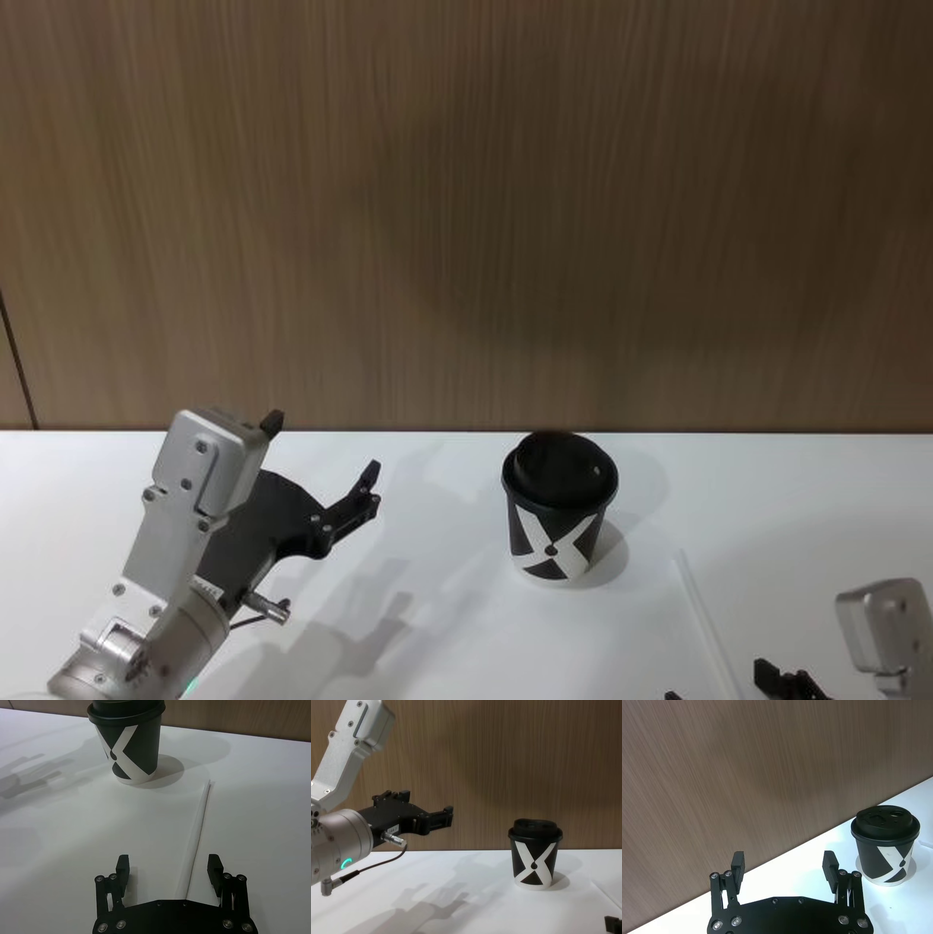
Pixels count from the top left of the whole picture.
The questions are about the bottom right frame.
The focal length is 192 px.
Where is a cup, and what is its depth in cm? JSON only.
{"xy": [887, 847], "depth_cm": 24.9}
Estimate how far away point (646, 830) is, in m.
0.318
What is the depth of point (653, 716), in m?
0.277
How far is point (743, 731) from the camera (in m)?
0.335
